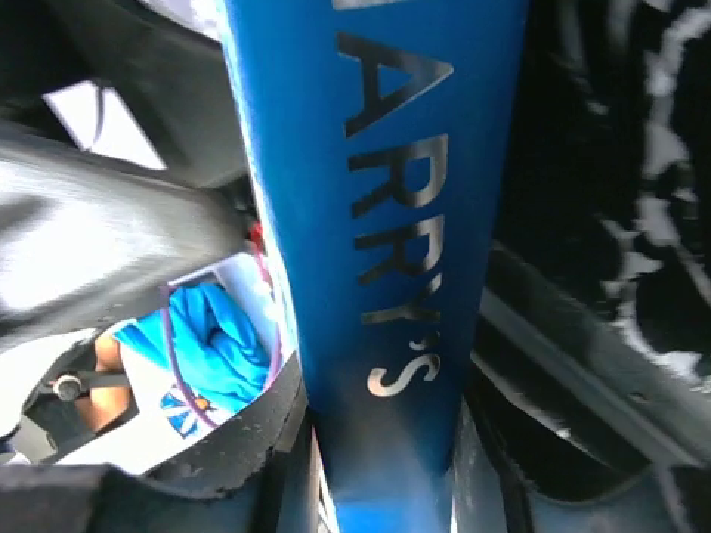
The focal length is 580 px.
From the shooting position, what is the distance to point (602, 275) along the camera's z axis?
11.8 centimetres

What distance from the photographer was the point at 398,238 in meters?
0.082

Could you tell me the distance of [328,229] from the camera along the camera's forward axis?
7.9 cm

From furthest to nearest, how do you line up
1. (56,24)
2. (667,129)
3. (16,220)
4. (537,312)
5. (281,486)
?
(56,24) → (537,312) → (16,220) → (667,129) → (281,486)

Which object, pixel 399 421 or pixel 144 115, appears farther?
pixel 144 115

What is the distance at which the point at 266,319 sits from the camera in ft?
1.826

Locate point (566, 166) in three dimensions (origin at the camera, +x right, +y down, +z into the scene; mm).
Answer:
(43, -20, 115)

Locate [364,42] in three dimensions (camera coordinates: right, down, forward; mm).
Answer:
(1, -24, 64)

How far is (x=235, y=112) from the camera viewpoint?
0.672ft

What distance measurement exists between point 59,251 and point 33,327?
0.022m

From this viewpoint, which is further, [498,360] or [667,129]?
[498,360]

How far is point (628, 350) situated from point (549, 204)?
0.036 meters

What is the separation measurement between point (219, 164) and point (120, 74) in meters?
0.043

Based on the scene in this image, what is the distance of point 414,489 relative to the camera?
0.127m

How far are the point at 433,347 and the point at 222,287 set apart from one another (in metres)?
0.578

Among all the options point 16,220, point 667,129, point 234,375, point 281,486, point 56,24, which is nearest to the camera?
point 281,486

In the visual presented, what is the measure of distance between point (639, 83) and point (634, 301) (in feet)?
0.141

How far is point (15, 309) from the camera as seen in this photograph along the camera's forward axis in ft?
0.440

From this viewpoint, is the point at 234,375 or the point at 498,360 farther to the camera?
the point at 234,375

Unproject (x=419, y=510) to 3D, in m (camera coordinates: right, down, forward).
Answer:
(0.015, 0.057, 0.133)

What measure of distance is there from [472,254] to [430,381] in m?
0.029

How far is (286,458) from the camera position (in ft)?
0.270

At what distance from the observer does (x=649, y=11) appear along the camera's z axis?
87 millimetres
